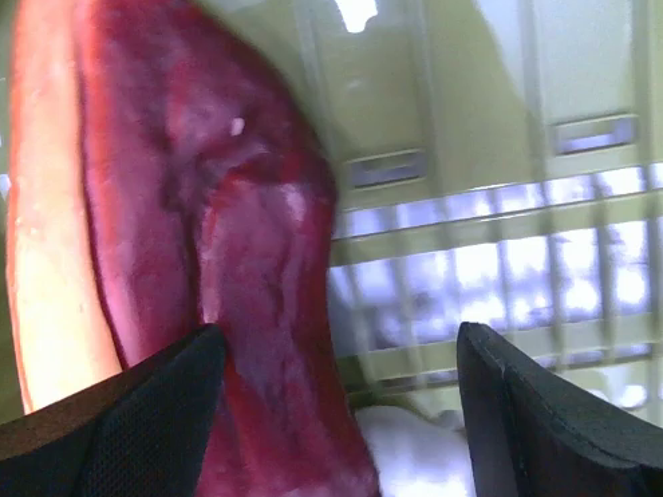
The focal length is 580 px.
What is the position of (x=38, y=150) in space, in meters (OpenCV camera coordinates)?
(-0.072, -0.024, 0.148)

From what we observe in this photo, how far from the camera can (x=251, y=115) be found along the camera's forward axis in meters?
0.157

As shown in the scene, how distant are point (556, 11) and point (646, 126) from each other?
1.74 inches

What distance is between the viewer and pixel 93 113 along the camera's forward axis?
0.473 ft

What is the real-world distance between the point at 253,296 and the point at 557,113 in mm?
105

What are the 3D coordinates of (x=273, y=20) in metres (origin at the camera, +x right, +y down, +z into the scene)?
(-0.016, -0.066, 0.171)

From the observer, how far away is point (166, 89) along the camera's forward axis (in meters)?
0.151

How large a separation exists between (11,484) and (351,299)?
5.51 inches

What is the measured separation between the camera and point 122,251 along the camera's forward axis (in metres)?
0.140

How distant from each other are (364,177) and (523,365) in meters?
0.091

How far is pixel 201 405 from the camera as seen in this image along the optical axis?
0.127 metres

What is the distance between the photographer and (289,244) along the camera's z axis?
152 mm

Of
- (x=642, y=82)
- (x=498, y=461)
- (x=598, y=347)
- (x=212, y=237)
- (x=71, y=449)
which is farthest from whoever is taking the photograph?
(x=598, y=347)

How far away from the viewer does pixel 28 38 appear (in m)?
0.152

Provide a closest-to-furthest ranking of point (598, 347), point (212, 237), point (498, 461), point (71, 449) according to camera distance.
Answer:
1. point (71, 449)
2. point (498, 461)
3. point (212, 237)
4. point (598, 347)

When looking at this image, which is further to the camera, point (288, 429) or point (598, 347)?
point (598, 347)

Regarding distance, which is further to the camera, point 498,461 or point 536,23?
point 536,23

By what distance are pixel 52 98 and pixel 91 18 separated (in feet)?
0.073

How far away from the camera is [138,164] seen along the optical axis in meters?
0.145

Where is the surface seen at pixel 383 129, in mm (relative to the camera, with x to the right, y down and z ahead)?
(16, -36, 178)

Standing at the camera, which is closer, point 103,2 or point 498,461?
point 498,461

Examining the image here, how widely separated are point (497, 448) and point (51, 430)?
74 millimetres

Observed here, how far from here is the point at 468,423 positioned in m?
0.132
